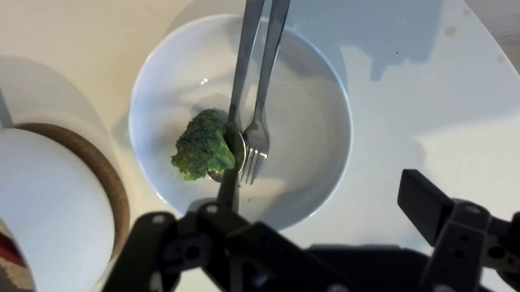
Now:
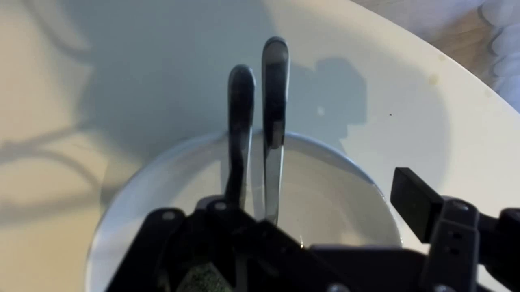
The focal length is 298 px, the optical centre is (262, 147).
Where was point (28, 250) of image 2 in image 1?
[101, 73]
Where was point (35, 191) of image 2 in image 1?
[114, 32]
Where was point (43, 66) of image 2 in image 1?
out of view
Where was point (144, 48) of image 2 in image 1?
out of view
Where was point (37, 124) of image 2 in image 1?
out of view
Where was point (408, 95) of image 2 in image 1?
[420, 40]
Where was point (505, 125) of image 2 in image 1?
[508, 96]
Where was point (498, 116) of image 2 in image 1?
[504, 85]
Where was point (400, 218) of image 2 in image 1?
[374, 146]
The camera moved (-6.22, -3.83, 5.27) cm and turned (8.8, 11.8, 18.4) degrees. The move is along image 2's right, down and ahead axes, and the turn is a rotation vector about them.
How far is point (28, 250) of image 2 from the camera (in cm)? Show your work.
In image 1: (101, 73)
Lens distortion: small
Corrected for the turn = (101, 73) rotated by (-8.8, -11.8, -18.4) degrees = (4, 184)
Shift in y = 184 - 250 = -66 px
Pixels from centre = 184 - 147 = 37 px
Depth = (focal length · move down - pixels from centre · move ahead) / shift = (298 · (-3.83) - 37 · 5.27) / (-66) = (-1141.34 - 194.99) / (-66) = -1336.33 / (-66) = 20.2 cm
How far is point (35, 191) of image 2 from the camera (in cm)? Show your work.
In image 1: (114, 32)
Lens distortion: small
Corrected for the turn = (114, 32) rotated by (-8.8, -11.8, -18.4) degrees = (10, 136)
Shift in y = 136 - 191 = -55 px
Pixels from centre = 136 - 147 = -11 px
Depth = (focal length · move down - pixels from centre · move ahead) / shift = (298 · (-3.83) - (-11) · 5.27) / (-55) = (-1141.34 - (-57.97)) / (-55) = -1083.37 / (-55) = 19.7 cm
